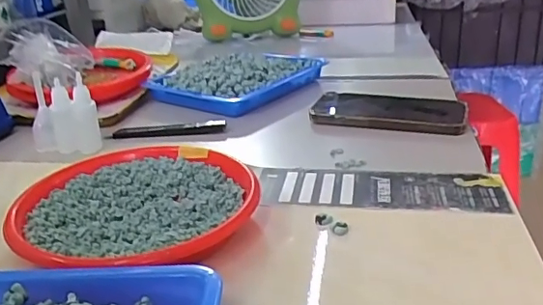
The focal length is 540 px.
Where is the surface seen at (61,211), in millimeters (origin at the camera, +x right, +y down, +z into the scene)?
(-156, 44, 397)

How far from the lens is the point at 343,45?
4.134 ft

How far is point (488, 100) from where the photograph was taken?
1665mm

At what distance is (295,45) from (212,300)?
93.7 centimetres

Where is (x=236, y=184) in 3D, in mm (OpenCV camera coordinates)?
(-28, 26, 426)

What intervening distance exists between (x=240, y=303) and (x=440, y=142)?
1.033ft

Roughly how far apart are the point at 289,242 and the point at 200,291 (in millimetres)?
92

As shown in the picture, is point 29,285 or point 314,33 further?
point 314,33

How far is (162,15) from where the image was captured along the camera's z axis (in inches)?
49.40

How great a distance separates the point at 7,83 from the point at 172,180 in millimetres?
356

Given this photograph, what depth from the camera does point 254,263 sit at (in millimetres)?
356

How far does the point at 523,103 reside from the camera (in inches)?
86.65

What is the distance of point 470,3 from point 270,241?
6.574ft

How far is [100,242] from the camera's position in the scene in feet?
1.186

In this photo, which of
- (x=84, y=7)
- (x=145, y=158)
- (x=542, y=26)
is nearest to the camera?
(x=145, y=158)

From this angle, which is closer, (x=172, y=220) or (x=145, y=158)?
(x=172, y=220)

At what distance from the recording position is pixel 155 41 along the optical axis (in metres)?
0.898

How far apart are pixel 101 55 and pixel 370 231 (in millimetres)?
533

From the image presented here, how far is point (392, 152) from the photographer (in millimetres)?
554

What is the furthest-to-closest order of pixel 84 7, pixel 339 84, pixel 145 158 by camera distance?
pixel 84 7, pixel 339 84, pixel 145 158

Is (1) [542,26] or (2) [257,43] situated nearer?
(2) [257,43]

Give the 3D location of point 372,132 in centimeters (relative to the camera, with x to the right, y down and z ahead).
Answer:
(10.7, -2.1, 56.9)

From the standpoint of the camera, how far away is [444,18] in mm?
2114
